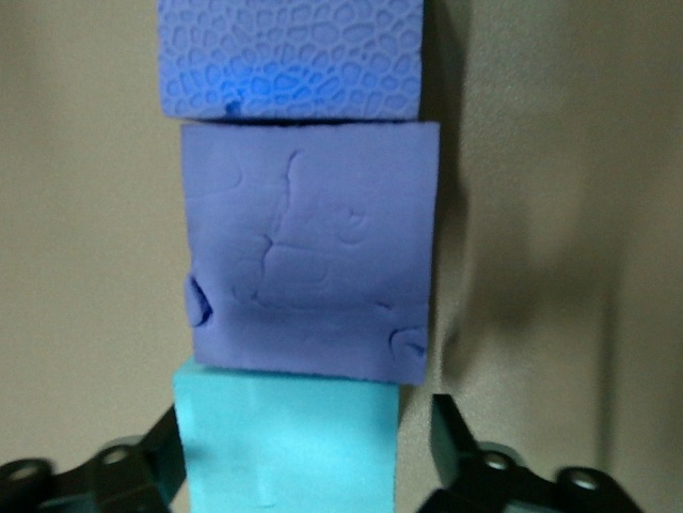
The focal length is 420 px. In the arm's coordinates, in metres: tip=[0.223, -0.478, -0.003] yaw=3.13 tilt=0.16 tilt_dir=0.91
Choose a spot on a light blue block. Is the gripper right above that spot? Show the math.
Light blue block: pixel (288, 444)
Spot straight below the gripper: (321, 408)
Gap right in the image ≈ 0.002 m
Gap up in the image ≈ 0.024 m (as if seen from straight overhead; perspective puts the point's pixel below the landing spot)
Image right, in the arm's axes = (cos(yaw), sin(yaw)) = (cos(3.13), sin(3.13)) = (-1.000, 0.012)
Image up, in the arm's axes = (-sin(yaw), cos(yaw)) = (-0.012, -1.000)
Move = gap right * image right + gap up * image up = 0.002 * (-1.000, 0.012) + 0.024 * (-0.012, -1.000) = (-0.002, -0.024) m
Goal = tip + move = (0.223, -0.478) + (-0.002, -0.024) = (0.221, -0.502) m
Length of the move = sqrt((-0.002)^2 + (-0.024)^2) = 0.024 m
Lined up (within 0.02 m)? 0.024 >= 0.02, so no
